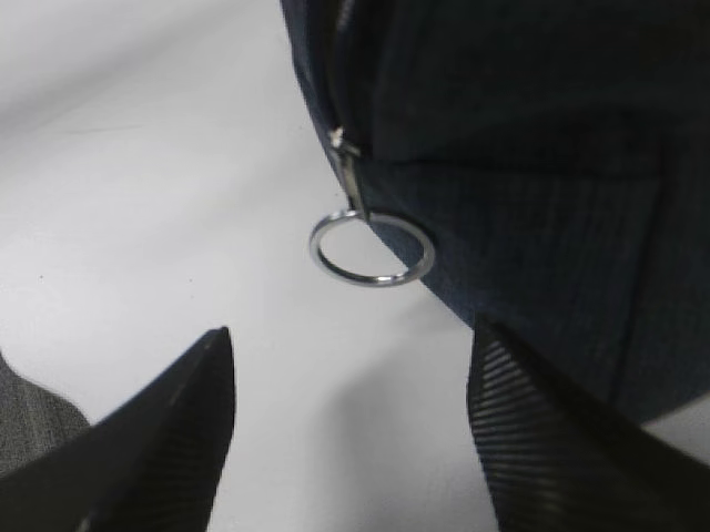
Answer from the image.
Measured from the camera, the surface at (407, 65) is 3.2 in away.
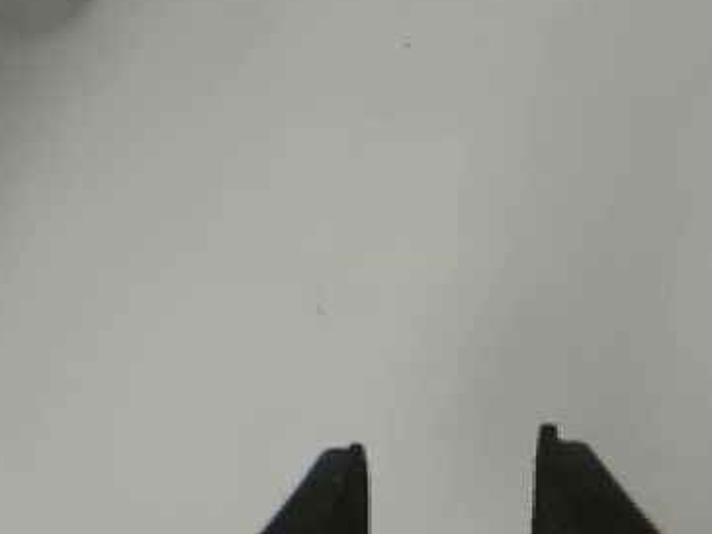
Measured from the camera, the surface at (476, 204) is 16.7 in away.
